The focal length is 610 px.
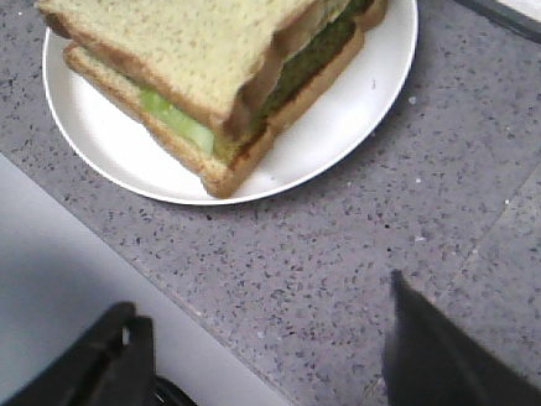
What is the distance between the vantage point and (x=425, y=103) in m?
0.286

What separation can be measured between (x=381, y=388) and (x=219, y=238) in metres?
0.093

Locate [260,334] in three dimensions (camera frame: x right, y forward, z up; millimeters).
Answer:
(-4, 261, -56)

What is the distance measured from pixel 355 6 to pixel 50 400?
0.243 m

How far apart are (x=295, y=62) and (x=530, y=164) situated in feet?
0.369

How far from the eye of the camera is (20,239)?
4.091ft

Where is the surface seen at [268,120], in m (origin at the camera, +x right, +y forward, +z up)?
(-0.001, 0.270, 0.037)

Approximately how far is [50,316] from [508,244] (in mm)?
1089

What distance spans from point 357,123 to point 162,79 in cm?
9.3

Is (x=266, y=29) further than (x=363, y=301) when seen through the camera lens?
No

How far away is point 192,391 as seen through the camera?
1.096 metres

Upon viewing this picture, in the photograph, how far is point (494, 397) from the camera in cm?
7.8

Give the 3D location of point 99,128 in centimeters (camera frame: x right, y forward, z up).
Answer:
(-8.5, 30.1, 3.7)

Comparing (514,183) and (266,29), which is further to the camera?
(514,183)

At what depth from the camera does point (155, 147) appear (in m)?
0.292

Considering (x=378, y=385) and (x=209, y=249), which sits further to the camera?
(x=209, y=249)

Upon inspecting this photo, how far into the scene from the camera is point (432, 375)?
9.1 centimetres

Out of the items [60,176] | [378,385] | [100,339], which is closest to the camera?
[100,339]

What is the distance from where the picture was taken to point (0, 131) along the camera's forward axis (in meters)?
0.312

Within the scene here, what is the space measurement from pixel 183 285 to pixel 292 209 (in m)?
0.059

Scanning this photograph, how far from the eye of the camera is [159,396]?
103.6cm

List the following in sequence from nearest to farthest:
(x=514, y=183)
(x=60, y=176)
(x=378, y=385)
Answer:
(x=378, y=385) → (x=514, y=183) → (x=60, y=176)

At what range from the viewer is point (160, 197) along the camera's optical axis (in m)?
0.266
